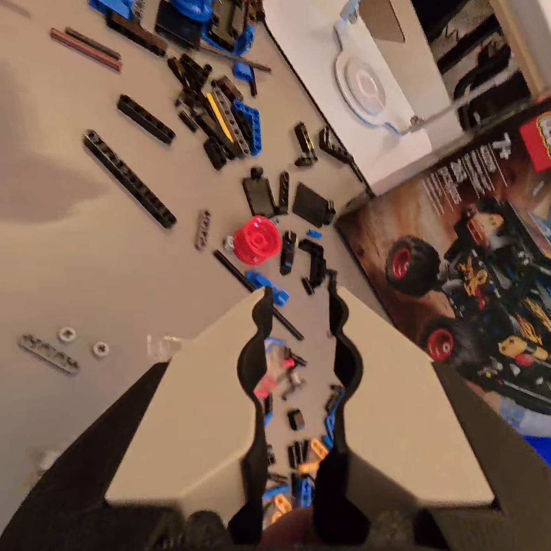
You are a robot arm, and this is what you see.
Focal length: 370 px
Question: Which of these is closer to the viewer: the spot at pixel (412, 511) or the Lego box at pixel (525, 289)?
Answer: spot at pixel (412, 511)

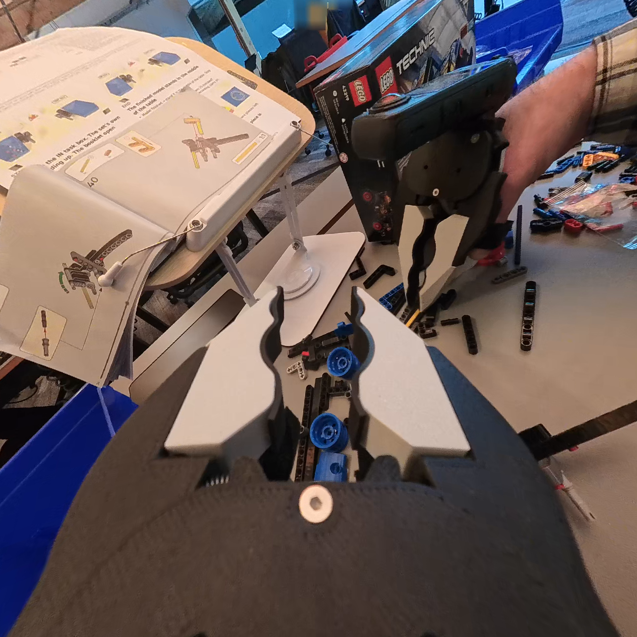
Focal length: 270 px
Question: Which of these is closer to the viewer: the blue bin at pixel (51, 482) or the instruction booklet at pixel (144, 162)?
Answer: instruction booklet

